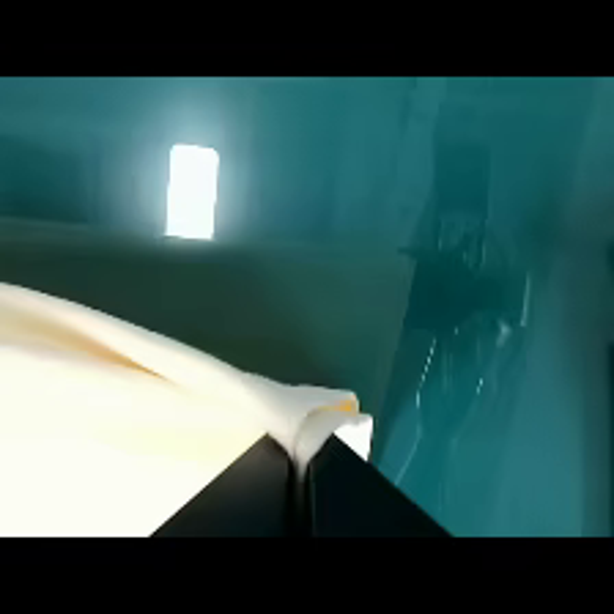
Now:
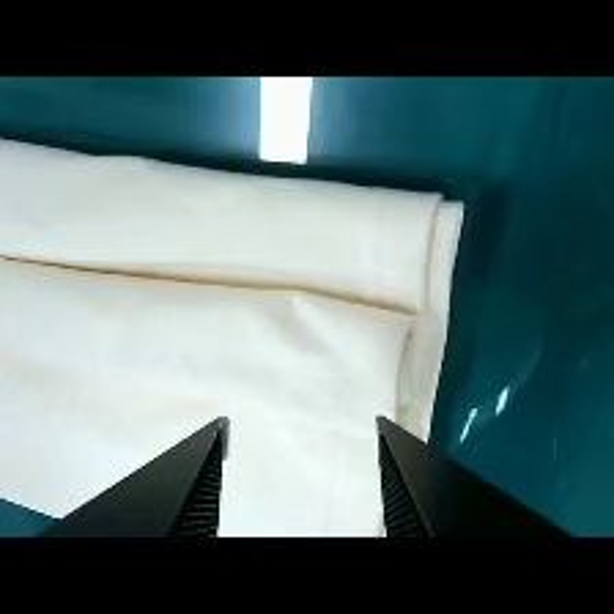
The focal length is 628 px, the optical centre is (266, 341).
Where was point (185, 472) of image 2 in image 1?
on the gripper
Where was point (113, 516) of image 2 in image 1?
on the gripper
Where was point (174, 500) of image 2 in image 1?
on the gripper
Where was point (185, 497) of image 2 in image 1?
on the gripper
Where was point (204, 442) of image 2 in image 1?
on the gripper
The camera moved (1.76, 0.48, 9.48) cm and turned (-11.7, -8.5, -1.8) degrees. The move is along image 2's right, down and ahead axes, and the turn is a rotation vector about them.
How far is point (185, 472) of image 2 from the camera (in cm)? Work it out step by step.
Same point in image 1: it moves with the camera, so can't triangulate
Estimated depth ≈ 12.9 cm
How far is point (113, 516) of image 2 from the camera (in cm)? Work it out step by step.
Same point in image 1: it moves with the camera, so can't triangulate
Estimated depth ≈ 10.8 cm
